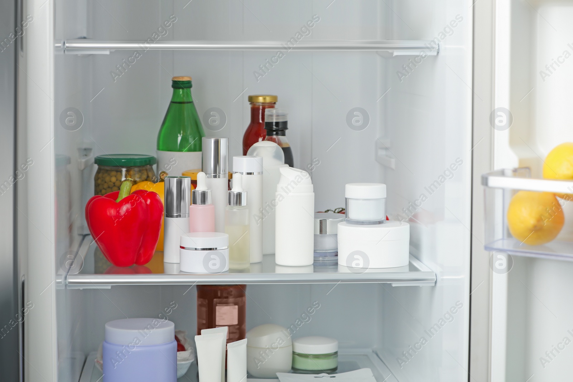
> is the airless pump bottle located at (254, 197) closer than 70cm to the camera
No.
